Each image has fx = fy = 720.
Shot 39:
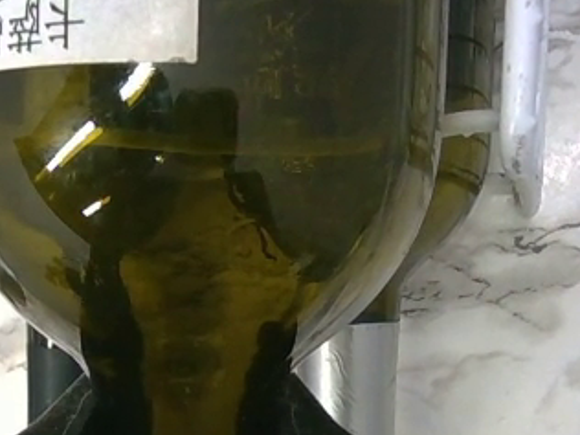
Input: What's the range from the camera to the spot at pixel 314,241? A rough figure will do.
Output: 4 in.
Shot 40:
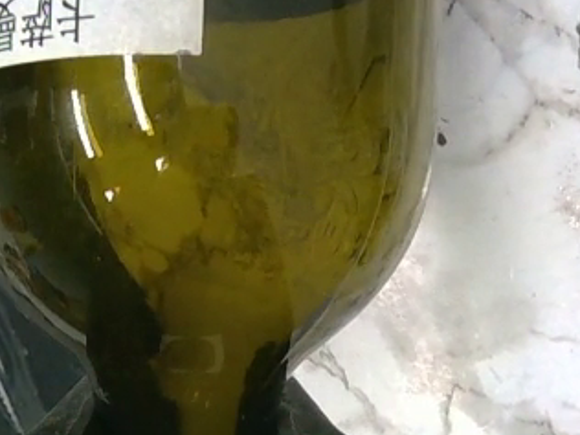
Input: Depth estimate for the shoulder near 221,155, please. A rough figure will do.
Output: 3 in.
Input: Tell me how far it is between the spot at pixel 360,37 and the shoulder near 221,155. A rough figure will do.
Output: 1 in.
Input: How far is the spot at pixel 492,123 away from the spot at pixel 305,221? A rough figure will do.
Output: 7 in.
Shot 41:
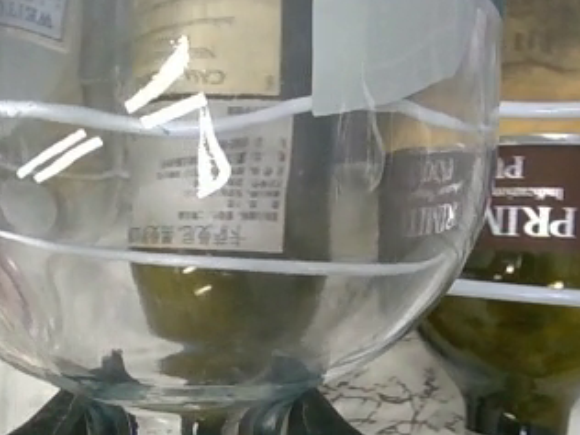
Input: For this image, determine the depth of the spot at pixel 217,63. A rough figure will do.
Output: 4 in.
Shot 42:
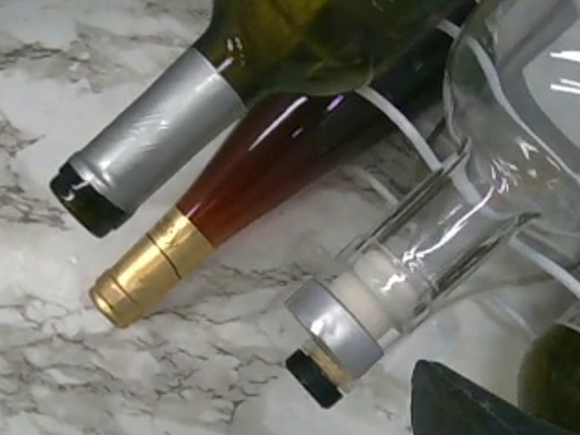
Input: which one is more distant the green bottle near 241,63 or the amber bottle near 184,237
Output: The amber bottle.
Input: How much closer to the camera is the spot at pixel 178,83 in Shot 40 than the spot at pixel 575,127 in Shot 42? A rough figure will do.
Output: 5 in.
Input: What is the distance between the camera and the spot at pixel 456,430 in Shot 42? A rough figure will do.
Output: 5 in.
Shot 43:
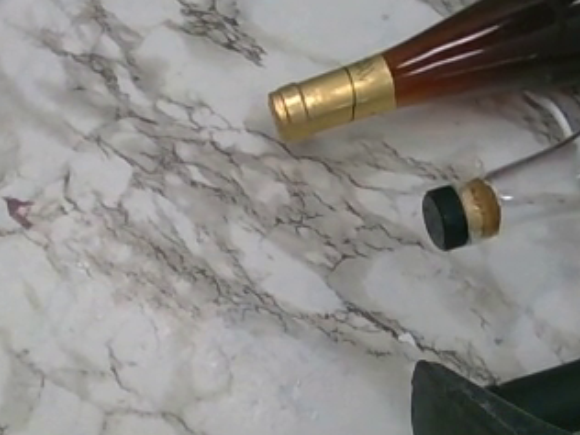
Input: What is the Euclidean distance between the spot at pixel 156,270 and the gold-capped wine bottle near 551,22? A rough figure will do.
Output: 9 in.
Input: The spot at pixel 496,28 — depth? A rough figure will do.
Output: 15 in.
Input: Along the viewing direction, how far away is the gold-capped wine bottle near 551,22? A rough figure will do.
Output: 15 in.
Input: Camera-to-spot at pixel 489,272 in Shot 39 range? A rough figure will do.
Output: 9 in.
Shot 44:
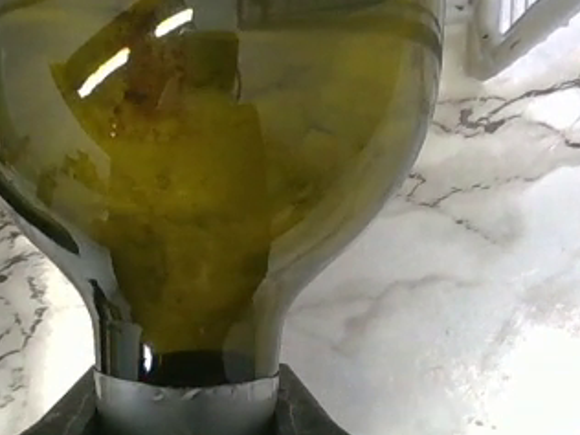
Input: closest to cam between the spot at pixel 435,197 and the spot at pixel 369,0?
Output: The spot at pixel 369,0.
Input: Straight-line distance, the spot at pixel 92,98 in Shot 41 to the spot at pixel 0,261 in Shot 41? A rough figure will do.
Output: 1 in.
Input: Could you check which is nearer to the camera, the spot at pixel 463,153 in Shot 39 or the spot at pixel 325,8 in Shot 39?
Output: The spot at pixel 325,8 in Shot 39.
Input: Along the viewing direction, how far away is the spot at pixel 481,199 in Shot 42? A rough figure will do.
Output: 9 in.
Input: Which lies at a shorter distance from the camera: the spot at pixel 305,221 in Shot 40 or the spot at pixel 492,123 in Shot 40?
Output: The spot at pixel 305,221 in Shot 40.
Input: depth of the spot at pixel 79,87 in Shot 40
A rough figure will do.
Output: 3 in.
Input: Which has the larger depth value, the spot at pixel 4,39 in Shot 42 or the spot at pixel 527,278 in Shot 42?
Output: The spot at pixel 4,39 in Shot 42.
